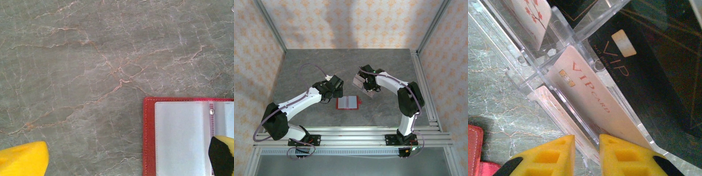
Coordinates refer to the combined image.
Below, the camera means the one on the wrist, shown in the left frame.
Are my finger tips less than 9 cm off from the card holder at (149, 142)? Write 1 for yes and 0 for no. Answer: 0
